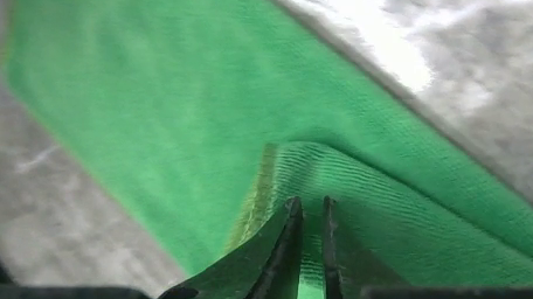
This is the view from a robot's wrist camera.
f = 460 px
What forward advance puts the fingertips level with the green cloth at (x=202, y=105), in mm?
58 mm
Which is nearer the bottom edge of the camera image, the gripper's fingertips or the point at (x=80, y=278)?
the point at (x=80, y=278)
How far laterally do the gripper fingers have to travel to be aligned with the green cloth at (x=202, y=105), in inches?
1.9 in left
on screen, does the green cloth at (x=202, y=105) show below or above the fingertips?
above
